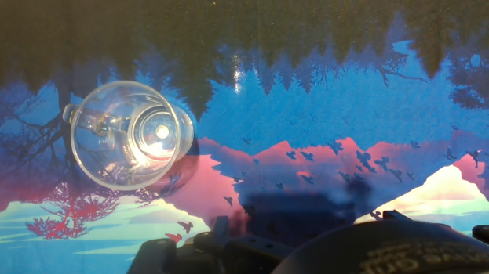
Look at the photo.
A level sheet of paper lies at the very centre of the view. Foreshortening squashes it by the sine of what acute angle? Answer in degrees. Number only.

88

